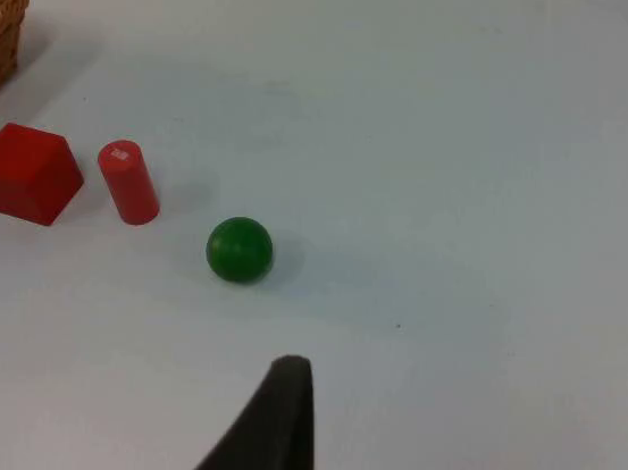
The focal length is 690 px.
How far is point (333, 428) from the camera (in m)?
0.404
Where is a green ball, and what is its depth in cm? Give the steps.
Pixel: (240, 249)
Opposite edges: (206, 250), (273, 250)
Apparent size = 273 - 206 = 67 px
True size: about 4.4 cm
Depth = focal length * true size / apparent size = 690 * 4.4 / 67 = 45.3 cm
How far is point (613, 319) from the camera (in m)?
0.451
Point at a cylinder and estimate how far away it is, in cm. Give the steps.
Pixel: (128, 184)
Opposite edges: (109, 190), (149, 175)
Apparent size = sqrt((149 - 109)^2 + (190 - 175)^2) = 43 px
True size: about 2.8 cm
Depth = focal length * true size / apparent size = 690 * 2.8 / 43 = 44.9 cm
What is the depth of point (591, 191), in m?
0.525
